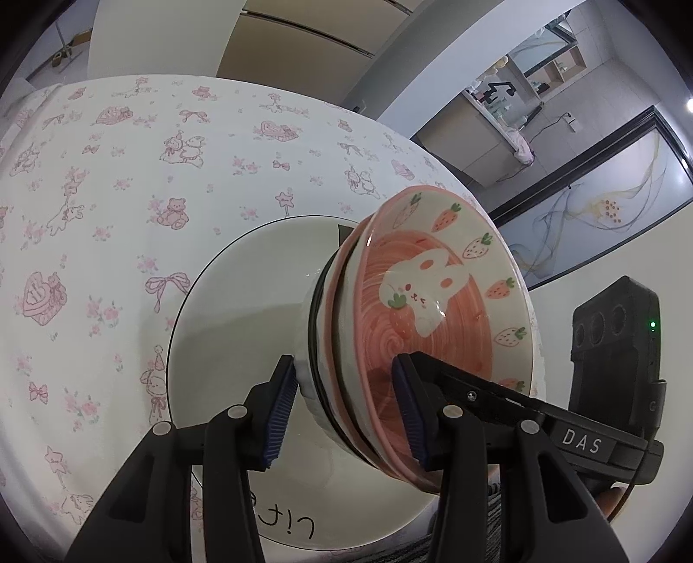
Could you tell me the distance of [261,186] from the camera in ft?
0.71

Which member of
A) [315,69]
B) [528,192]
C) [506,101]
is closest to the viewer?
[315,69]

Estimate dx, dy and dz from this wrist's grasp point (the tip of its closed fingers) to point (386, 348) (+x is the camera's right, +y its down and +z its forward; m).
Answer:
(0.022, -0.005, 0.009)

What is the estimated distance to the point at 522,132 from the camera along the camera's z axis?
56.63 inches

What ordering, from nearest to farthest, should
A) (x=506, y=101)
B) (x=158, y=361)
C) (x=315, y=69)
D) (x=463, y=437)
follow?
(x=463, y=437), (x=158, y=361), (x=315, y=69), (x=506, y=101)

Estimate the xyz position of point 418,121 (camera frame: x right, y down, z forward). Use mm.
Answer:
(371, -867, 1104)

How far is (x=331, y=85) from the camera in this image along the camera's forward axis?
807mm

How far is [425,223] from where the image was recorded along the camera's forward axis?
131 mm

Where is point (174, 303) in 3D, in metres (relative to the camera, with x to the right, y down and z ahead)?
(-0.110, 0.007, 0.146)

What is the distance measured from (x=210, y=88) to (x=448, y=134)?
1.35m

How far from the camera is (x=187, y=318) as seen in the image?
105 mm

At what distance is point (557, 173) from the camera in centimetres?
129.0

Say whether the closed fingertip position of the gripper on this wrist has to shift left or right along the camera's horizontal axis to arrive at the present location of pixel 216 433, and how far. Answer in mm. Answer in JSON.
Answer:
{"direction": "left", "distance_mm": 38}

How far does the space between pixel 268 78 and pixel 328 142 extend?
2.592ft

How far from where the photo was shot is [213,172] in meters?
0.19

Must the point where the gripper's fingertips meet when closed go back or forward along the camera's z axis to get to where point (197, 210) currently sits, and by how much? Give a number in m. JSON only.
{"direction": "forward", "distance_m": 0.044}

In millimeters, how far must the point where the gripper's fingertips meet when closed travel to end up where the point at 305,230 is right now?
82

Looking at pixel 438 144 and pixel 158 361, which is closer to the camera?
pixel 158 361

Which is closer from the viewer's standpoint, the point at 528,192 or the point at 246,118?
the point at 246,118

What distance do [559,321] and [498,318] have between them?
1.693 ft

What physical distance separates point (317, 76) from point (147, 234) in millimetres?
988

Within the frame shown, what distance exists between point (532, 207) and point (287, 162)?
202.7 cm

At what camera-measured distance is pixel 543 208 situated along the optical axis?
4.836ft

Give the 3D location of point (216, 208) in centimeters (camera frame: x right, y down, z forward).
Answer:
(-10.2, -6.6, 18.4)

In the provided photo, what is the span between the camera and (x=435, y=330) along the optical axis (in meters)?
0.15

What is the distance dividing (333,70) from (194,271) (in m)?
1.00

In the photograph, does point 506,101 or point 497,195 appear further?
point 497,195
